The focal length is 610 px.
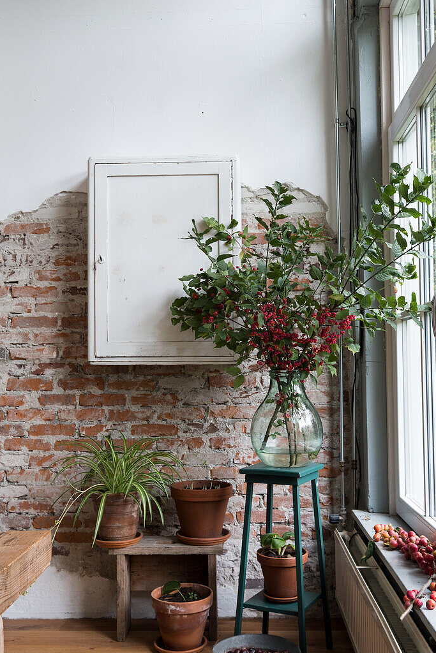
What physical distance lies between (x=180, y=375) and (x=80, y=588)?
1194 millimetres

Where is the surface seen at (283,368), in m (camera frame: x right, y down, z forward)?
(0.27, 0.18, 2.51)

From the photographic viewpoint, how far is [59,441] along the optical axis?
3142mm

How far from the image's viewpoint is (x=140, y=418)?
3131 mm

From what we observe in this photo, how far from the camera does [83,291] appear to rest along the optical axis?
318cm

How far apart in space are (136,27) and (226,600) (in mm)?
3011

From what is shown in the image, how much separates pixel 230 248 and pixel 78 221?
3.01ft

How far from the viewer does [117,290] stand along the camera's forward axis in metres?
2.90

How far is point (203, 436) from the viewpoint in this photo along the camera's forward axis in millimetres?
3105

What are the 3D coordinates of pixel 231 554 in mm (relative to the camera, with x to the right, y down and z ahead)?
(68, 1153, 3050)

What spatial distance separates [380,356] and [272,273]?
725 mm

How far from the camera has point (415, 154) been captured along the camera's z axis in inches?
99.5

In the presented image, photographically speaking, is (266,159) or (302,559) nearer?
(302,559)

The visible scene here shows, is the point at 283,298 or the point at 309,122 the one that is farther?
the point at 309,122

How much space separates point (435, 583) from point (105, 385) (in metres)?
1.93

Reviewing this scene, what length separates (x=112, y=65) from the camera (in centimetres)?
324

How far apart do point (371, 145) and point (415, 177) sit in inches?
43.9

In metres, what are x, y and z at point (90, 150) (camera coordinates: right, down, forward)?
(-0.67, -0.93, 3.21)

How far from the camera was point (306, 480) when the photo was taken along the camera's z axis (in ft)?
8.37

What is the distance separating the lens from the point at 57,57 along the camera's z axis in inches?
128

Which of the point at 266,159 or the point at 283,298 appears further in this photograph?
the point at 266,159
